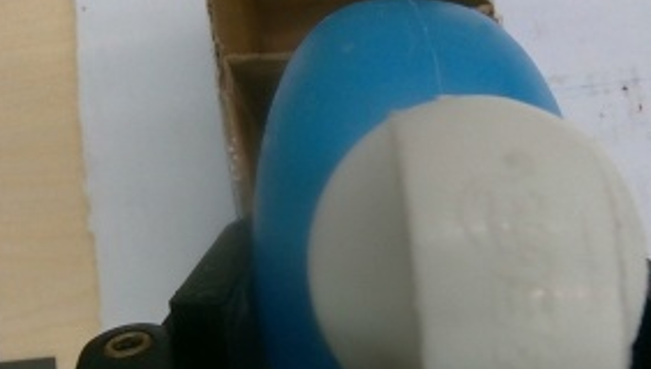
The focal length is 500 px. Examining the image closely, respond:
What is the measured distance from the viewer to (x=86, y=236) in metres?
0.359

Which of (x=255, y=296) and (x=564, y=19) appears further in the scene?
(x=564, y=19)

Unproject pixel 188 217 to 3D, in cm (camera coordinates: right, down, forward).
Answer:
(-9.3, 2.3, 34.8)

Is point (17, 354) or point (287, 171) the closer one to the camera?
point (287, 171)

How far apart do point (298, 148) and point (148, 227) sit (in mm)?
296

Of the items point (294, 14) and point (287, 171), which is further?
point (294, 14)

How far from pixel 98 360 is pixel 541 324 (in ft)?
0.182

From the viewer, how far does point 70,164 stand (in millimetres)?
362

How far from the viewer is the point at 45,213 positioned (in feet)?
1.189

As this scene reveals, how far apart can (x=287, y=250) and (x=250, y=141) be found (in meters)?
0.124

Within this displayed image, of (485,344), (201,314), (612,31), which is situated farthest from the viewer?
(612,31)

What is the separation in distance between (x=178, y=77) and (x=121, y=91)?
41mm

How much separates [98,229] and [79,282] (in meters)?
0.042

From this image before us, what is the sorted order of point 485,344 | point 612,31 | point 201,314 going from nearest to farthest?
point 485,344 < point 201,314 < point 612,31

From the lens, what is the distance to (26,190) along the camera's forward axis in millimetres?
365

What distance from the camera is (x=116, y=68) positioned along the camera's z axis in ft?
1.178

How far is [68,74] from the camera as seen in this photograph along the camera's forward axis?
36.7 cm

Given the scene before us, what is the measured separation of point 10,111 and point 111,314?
0.159 m

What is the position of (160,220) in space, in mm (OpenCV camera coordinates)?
(-112, 25, 350)

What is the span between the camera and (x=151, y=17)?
0.360 meters

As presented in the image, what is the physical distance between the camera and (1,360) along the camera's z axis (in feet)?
1.182

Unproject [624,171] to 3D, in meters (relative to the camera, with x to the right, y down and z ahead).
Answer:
(0.206, -0.009, 0.330)

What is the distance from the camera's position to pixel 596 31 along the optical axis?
1.112ft
